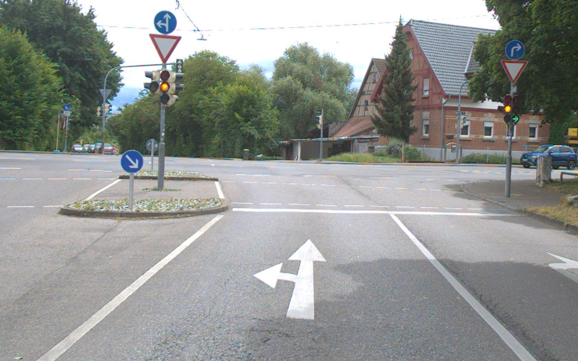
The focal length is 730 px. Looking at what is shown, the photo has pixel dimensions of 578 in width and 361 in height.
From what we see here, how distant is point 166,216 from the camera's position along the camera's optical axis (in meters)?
13.4

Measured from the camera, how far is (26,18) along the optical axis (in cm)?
6574

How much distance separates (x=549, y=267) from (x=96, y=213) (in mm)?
7812

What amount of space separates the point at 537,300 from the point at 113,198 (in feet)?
38.6

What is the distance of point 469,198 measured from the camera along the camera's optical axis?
22.0m

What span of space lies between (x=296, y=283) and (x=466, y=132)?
48.1 metres

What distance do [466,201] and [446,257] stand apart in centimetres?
1039

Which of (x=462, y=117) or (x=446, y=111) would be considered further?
(x=446, y=111)

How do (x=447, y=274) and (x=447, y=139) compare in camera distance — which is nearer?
(x=447, y=274)

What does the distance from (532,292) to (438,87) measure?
154 feet

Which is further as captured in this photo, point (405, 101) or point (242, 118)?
point (242, 118)

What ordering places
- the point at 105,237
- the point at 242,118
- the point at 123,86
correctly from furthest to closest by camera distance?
the point at 123,86, the point at 242,118, the point at 105,237

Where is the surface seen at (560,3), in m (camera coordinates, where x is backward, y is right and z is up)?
(-20.38, 7.86, 4.88)

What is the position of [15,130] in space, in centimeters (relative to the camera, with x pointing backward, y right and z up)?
(-4444, -1639, 288)

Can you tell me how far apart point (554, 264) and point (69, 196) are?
38.3ft

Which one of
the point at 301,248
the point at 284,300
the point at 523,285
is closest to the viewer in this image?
the point at 284,300

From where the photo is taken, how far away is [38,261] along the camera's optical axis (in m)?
8.84

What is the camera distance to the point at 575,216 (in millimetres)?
14789

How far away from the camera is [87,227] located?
11958mm

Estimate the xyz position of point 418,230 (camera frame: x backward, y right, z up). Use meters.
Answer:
(-12.89, 2.32, -0.85)

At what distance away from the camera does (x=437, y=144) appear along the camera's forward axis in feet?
176

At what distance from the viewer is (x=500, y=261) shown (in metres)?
9.71

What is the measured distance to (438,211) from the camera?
54.7ft
